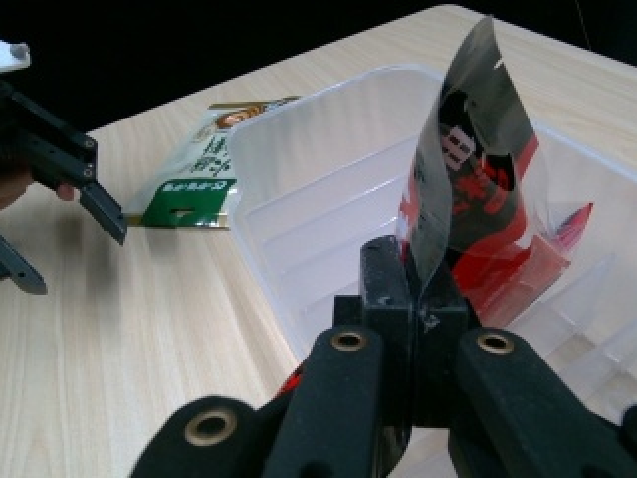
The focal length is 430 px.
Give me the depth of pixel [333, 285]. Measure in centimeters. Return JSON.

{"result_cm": 26.6}

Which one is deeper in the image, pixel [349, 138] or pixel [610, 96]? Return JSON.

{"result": "pixel [610, 96]"}

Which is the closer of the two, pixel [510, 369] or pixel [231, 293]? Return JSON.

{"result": "pixel [510, 369]"}

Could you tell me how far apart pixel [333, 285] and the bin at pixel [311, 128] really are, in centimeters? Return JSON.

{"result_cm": 10.0}

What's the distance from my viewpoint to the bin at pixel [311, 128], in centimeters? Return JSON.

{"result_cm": 27.6}

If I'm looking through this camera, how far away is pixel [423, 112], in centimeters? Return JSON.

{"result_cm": 27.9}

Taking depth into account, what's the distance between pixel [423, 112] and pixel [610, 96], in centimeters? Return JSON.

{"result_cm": 20.5}

